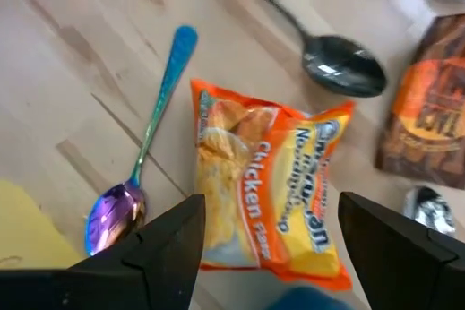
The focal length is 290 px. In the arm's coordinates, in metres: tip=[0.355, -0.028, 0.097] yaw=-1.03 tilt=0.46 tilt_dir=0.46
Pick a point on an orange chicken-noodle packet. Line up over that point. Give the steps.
Orange chicken-noodle packet: pixel (266, 192)
Spot straight below the gripper: (265, 202)
Gap right in the image ≈ 0.000 m
Gap up in the image ≈ 0.006 m
Image right, in the arm's axes = (cos(yaw), sin(yaw)) = (cos(-1.03), sin(-1.03)) = (0.515, -0.857)
Image up, in the arm's axes = (-sin(yaw), cos(yaw)) = (0.857, 0.515)
Move = gap right × image right + gap up × image up = 0.000 × (0.515, -0.857) + 0.006 × (0.857, 0.515) = (0.005, 0.003) m
New position = tip + move = (0.355, -0.028) + (0.005, 0.003) = (0.360, -0.025) m
Distance to move = √(0.005² + 0.003²) = 0.006 m
Lined up before moving (within 0.02 m)? 0.006 < 0.02, so yes
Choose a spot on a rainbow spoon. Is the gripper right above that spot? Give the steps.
Rainbow spoon: pixel (141, 161)
Spot straight below the gripper: (265, 202)
Gap right in the image ≈ -0.086 m
Gap up in the image ≈ 0.027 m
Image right, in the arm's axes = (cos(yaw), sin(yaw)) = (cos(-1.03), sin(-1.03)) = (0.515, -0.857)
Image up, in the arm's axes = (-sin(yaw), cos(yaw)) = (0.857, 0.515)
Move = gap right × image right + gap up × image up = -0.086 × (0.515, -0.857) + 0.027 × (0.857, 0.515) = (-0.021, 0.088) m
New position = tip + move = (0.355, -0.028) + (-0.021, 0.088) = (0.334, 0.060) m
Distance to move = √((-0.021)² + 0.088²) = 0.090 m
Lined up (within 0.02 m)? 0.090 ≥ 0.02, so no
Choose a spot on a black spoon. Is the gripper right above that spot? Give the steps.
Black spoon: pixel (342, 70)
Spot straight below the gripper: (265, 202)
Gap right in the image ≈ 0.061 m
Gap up in the image ≈ 0.095 m
Image right, in the arm's axes = (cos(yaw), sin(yaw)) = (cos(-1.03), sin(-1.03)) = (0.515, -0.857)
Image up, in the arm's axes = (-sin(yaw), cos(yaw)) = (0.857, 0.515)
Move = gap right × image right + gap up × image up = 0.061 × (0.515, -0.857) + 0.095 × (0.857, 0.515) = (0.113, -0.003) m
New position = tip + move = (0.355, -0.028) + (0.113, -0.003) = (0.468, -0.031) m
Distance to move = √(0.113² + (-0.003)²) = 0.113 m
Lined up (within 0.02 m)? 0.113 ≥ 0.02, so no
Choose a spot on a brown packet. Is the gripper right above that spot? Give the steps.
Brown packet: pixel (436, 99)
Spot straight below the gripper: (265, 202)
Gap right in the image ≈ 0.134 m
Gap up in the image ≈ 0.075 m
Image right, in the arm's axes = (cos(yaw), sin(yaw)) = (cos(-1.03), sin(-1.03)) = (0.515, -0.857)
Image up, in the arm's axes = (-sin(yaw), cos(yaw)) = (0.857, 0.515)
Move = gap right × image right + gap up × image up = 0.134 × (0.515, -0.857) + 0.075 × (0.857, 0.515) = (0.133, -0.076) m
New position = tip + move = (0.355, -0.028) + (0.133, -0.076) = (0.488, -0.104) m
Distance to move = √(0.133² + (-0.076)²) = 0.153 m
Lined up (within 0.02 m)? 0.153 ≥ 0.02, so no
